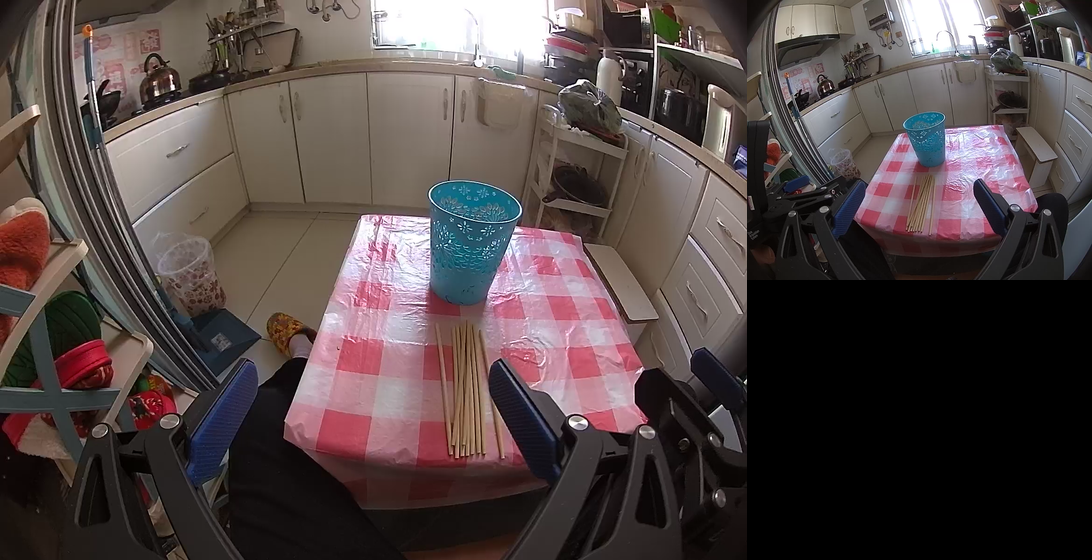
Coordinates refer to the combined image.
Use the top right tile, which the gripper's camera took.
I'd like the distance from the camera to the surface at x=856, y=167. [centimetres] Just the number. 112.1
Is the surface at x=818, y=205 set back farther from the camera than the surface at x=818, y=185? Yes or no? no
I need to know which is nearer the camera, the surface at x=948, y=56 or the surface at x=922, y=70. surface at x=922, y=70
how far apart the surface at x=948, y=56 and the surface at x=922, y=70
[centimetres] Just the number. 61.8
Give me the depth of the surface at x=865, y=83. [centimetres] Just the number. 131.4
